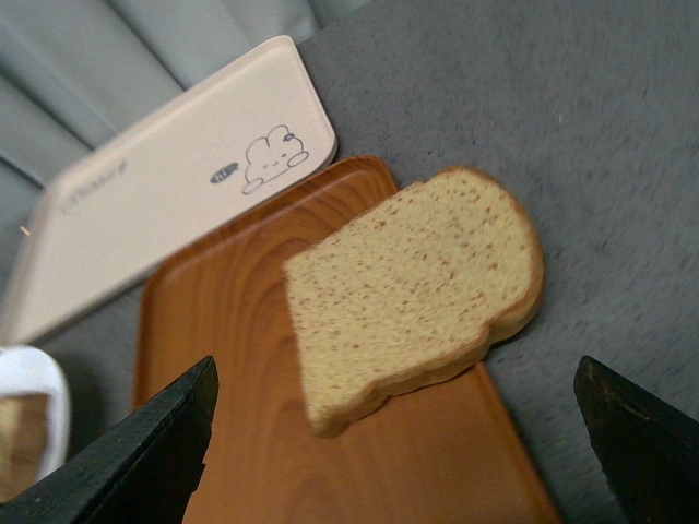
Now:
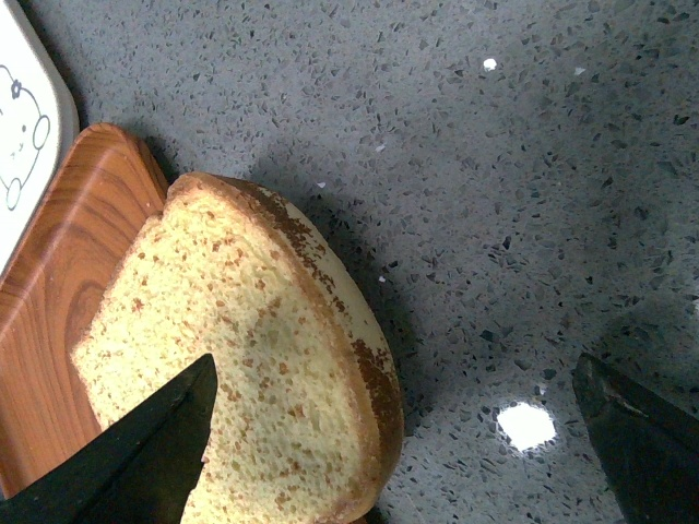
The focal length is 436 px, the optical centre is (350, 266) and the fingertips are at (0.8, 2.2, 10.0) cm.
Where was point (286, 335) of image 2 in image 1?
[497, 230]
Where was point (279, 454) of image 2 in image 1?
[470, 289]
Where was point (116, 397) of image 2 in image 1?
[322, 282]
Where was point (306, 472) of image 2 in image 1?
[487, 296]
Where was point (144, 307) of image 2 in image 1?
[387, 225]
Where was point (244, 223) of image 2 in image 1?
[486, 184]
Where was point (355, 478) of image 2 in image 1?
[522, 294]
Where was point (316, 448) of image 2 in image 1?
[500, 282]
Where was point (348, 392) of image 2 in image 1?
[531, 252]
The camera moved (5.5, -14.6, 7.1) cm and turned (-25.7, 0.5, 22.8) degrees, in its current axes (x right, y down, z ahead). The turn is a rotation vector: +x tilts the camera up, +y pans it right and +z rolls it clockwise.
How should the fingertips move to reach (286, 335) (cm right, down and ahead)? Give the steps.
Same point in image 1: (497, 230)
Lens distortion: small
With the camera's turn undone = (497, 230) rotated by (25.7, -0.5, -22.8) degrees = (446, -53)
Parallax in y = -53 - 335 = -388 px
Pixels from centre = -53 - 266 = -319 px
Depth = (focal length · move down - pixels from centre · move ahead) / parallax = (436 · (-14.6) - (-319) · 7.1) / (-388) = (-6365.6 - (-2264.9)) / (-388) = -4100.7 / (-388) = 10.6 cm
Right of the camera = (x - centre x) · depth / focal length = (286 - 350) · 10.6 / 436 = -1.6 cm
Down from the camera = (y - centre y) · depth / focal length = (335 - 266) · 10.6 / 436 = 1.7 cm
Offset = (right, down, depth) - fingertips = (-1.6, 1.7, 10.6) - (0.8, 2.2, 10.0) = (-2.4, -0.5, 0.6) cm
Between the fingers? maybe
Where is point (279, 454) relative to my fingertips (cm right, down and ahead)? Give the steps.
Same point in image 1: (470, 289)
Lens distortion: small
With the camera's turn undone = (470, 289) rotated by (25.7, -0.5, -22.8) degrees = (436, 34)
Parallax in y = 34 - 454 = -420 px
Pixels from centre = 34 - 266 = -232 px
Depth = (focal length · move down - pixels from centre · move ahead) / parallax = (436 · (-14.6) - (-232) · 7.1) / (-420) = (-6365.6 - (-1647.2)) / (-420) = -4718.4 / (-420) = 11.2 cm
Right of the camera = (x - centre x) · depth / focal length = (279 - 350) · 11.2 / 436 = -1.8 cm
Down from the camera = (y - centre y) · depth / focal length = (454 - 266) · 11.2 / 436 = 4.8 cm
Offset = (right, down, depth) - fingertips = (-1.8, 4.8, 11.2) - (0.8, 2.2, 10.0) = (-2.6, 2.6, 1.2) cm
Between the fingers? no
